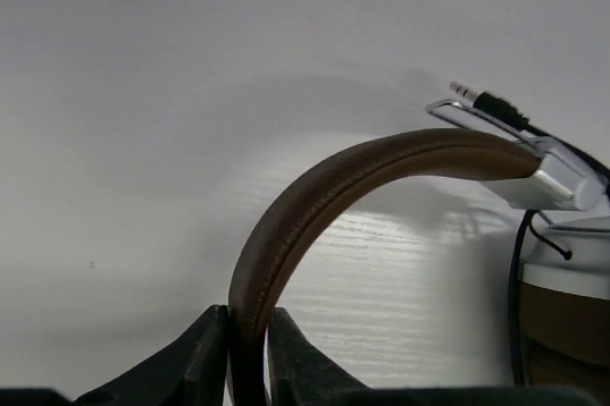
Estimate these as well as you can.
(1) After going 4 cm forward, am I still short of the brown headband? Yes or no?
Solution: no
(2) Should the hand be moved left or right to match up with the headphones? Tell me briefly.
Solution: Right, judging by the image.
